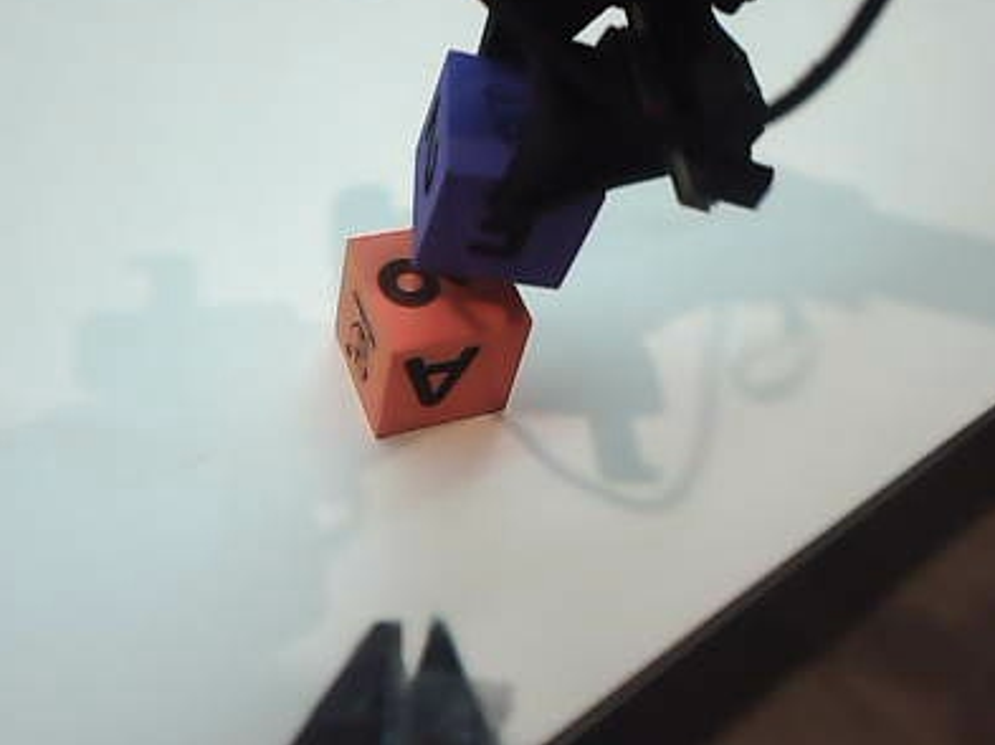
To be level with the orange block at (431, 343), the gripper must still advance 9.5 in.
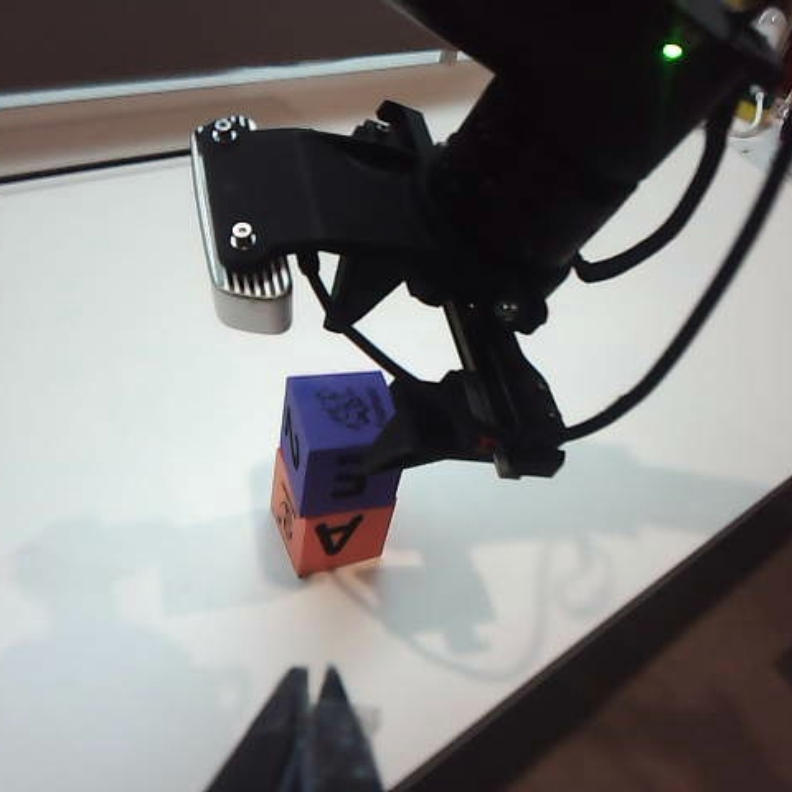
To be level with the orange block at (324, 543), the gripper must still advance 9.6 in.
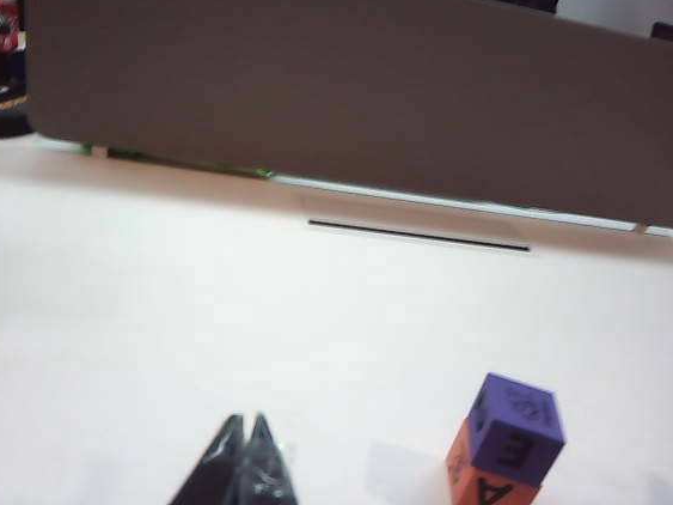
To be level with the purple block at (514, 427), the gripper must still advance 7.7 in.
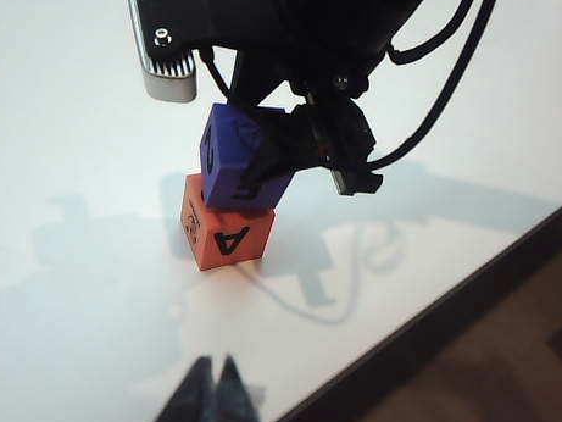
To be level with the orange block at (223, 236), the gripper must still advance 9.6 in.
